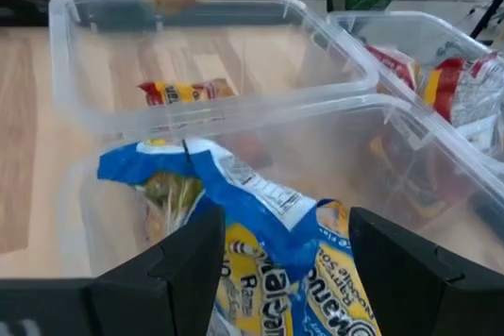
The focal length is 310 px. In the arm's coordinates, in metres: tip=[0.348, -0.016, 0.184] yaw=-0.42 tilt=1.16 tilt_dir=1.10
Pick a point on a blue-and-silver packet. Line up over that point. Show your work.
Blue-and-silver packet: pixel (256, 213)
Where the gripper would land: (275, 255)
Offset right in the image ≈ -0.009 m
Offset up in the image ≈ 0.016 m
Image right, in the arm's axes = (cos(yaw), sin(yaw)) = (cos(-0.42), sin(-0.42)) = (0.913, -0.408)
Image up, in the arm's axes = (-sin(yaw), cos(yaw)) = (0.408, 0.913)
Move = offset right * image right + offset up * image up = -0.009 * (0.913, -0.408) + 0.016 * (0.408, 0.913) = (-0.002, 0.018) m
Target = tip + move = (0.348, -0.016) + (-0.002, 0.018) = (0.346, 0.002) m
Distance to move = sqrt((-0.002)^2 + 0.018^2) = 0.018 m
Already lined up (within 0.02 m)? 0.018 < 0.02, so yes
